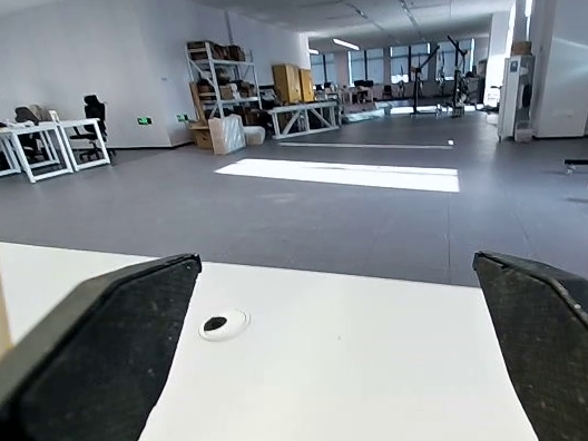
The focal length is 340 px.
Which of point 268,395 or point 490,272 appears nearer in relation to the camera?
point 490,272

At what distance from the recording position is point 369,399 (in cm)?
28.4

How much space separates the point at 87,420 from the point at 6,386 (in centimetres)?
1.6

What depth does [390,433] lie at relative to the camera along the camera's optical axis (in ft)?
0.83

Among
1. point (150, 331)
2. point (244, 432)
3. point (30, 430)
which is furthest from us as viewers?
point (244, 432)

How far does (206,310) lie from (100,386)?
0.40 m

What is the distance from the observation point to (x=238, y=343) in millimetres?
379

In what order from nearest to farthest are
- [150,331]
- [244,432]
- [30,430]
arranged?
[30,430] → [150,331] → [244,432]

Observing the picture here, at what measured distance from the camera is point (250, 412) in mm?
292

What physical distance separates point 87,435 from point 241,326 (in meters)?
0.35

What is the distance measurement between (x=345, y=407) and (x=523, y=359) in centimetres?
25.0

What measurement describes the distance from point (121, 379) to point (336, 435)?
0.24 metres

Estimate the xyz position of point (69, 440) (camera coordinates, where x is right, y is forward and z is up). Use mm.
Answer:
(-38, 60, -38)

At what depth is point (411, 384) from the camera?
0.29 meters

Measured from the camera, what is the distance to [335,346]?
1.147ft

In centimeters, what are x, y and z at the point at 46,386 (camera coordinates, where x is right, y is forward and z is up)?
(-4.0, 5.8, -2.7)

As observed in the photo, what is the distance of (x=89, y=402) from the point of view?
64mm

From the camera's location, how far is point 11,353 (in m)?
0.06

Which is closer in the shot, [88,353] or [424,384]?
[88,353]

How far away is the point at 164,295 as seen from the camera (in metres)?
0.09

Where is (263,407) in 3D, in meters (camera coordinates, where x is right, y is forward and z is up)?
(-0.027, 0.295, -0.166)

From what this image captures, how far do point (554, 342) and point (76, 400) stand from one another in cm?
8.9

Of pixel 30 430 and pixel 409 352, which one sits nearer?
pixel 30 430
